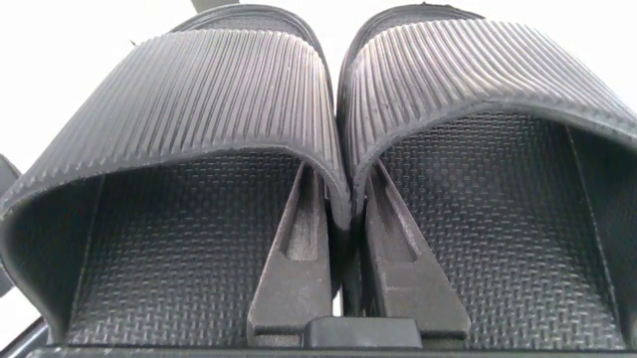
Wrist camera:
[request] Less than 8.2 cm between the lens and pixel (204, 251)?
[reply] No.
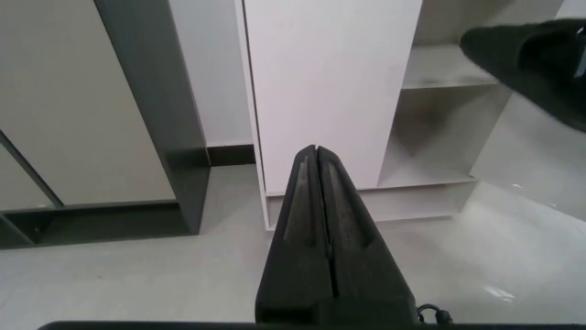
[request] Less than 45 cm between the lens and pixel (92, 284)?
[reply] No.
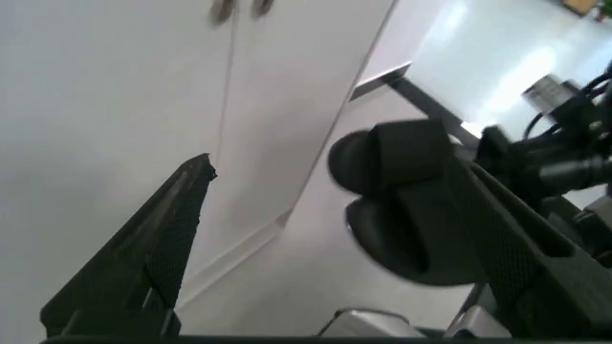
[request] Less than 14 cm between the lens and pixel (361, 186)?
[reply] No.
